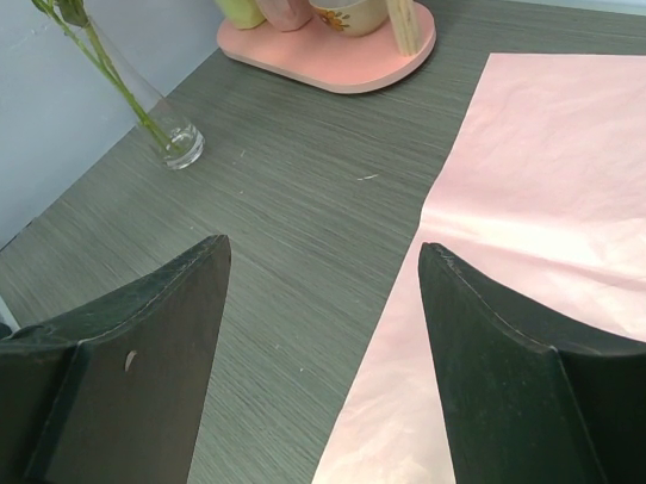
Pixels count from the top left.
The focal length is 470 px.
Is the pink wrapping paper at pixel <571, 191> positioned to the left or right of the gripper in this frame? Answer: Right
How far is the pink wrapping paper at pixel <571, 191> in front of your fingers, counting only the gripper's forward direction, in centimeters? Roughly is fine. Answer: 19 centimeters
